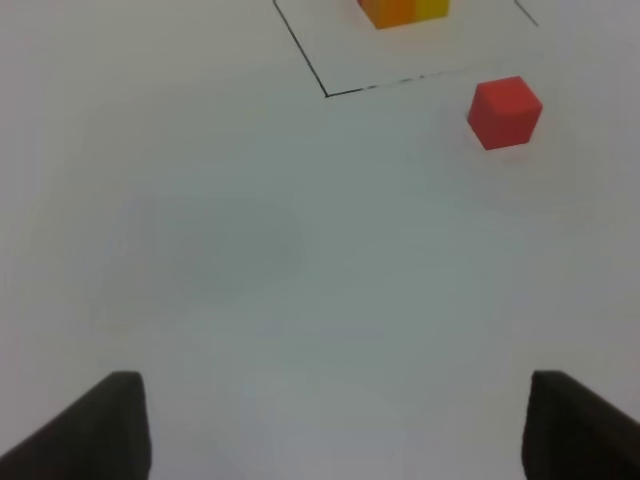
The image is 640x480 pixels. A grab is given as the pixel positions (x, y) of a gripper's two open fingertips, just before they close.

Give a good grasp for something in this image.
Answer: [[453, 112], [546, 136]]

